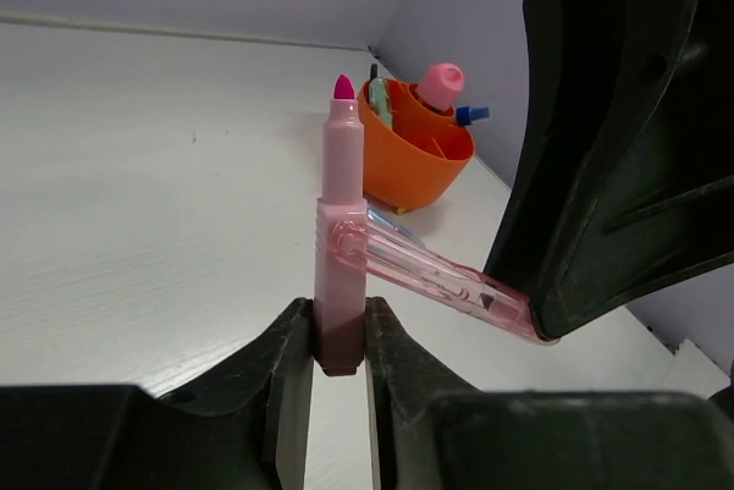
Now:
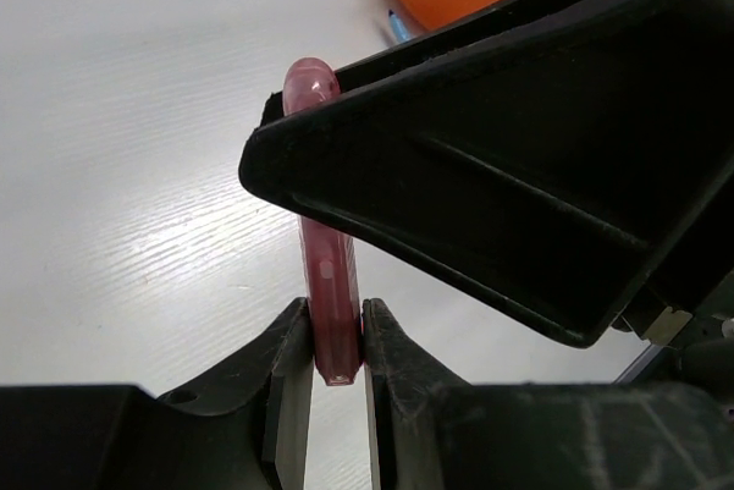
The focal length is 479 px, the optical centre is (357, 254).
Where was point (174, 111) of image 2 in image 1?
[166, 266]
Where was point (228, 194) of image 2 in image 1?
[220, 336]
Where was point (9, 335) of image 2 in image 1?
out of view
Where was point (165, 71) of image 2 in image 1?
[158, 234]
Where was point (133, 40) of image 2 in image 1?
[130, 210]
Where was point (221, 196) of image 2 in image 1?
[213, 337]
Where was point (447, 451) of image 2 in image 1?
on the gripper
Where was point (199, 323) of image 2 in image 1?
hidden
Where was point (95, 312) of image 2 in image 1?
hidden
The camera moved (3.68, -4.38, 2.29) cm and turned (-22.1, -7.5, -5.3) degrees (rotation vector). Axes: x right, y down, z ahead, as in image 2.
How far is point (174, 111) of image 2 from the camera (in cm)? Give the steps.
Match in image 1: (166, 266)
Lens distortion: small
Corrected for the turn = (166, 266) rotated by (22.1, 7.5, 5.3) degrees = (233, 61)
Shift in x = 233 - 174 = 59 px
Pixels from centre = 233 - 357 = -124 px
Depth = (focal length * move right - pixels from centre * move ahead) / shift = (479 * 3.68 - (-124) * 2.29) / 59 = (1762.72 - (-283.96)) / 59 = 2046.68 / 59 = 34.7 cm
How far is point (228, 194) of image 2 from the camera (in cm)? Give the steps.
Match in image 1: (220, 336)
Lens distortion: small
Corrected for the turn = (220, 336) rotated by (22.1, 7.5, 5.3) degrees = (287, 139)
Shift in x = 287 - 228 = 59 px
Pixels from centre = 287 - 357 = -70 px
Depth = (focal length * move right - pixels from centre * move ahead) / shift = (479 * 3.68 - (-70) * 2.29) / 59 = (1762.72 - (-160.3)) / 59 = 1923.02 / 59 = 32.6 cm
